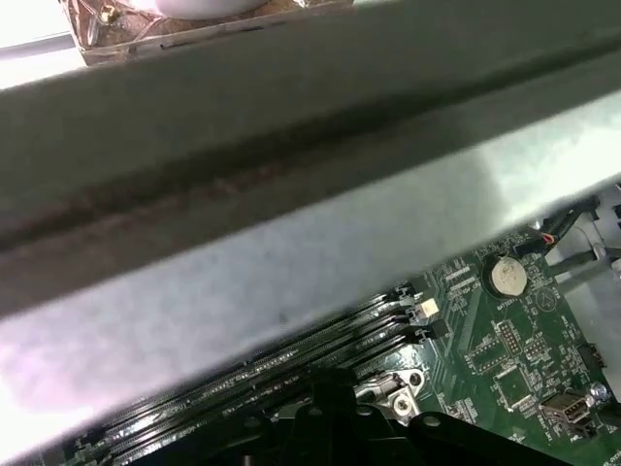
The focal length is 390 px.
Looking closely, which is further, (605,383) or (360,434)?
(605,383)

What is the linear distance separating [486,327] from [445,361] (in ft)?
0.092

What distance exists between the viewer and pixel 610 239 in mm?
231

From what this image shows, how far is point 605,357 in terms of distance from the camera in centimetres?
21.4

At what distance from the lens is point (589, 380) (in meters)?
0.195

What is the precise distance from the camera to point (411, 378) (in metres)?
0.176

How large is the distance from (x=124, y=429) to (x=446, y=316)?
0.486 ft

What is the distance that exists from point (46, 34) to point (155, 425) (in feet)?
0.666

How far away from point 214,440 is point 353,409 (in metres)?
0.042

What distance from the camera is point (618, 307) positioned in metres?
0.223

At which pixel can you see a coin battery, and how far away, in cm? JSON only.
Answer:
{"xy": [505, 275], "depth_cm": 19.0}

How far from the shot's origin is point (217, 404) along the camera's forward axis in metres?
0.157

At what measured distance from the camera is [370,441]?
9.7cm

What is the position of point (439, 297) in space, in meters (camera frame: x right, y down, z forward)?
(0.064, 0.029, 0.188)

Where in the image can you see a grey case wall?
[292, 223]

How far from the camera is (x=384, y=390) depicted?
0.555ft

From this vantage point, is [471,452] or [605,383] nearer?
[471,452]

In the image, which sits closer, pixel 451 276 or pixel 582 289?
pixel 451 276

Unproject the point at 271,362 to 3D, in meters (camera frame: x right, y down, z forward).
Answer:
(-0.016, 0.053, 0.164)
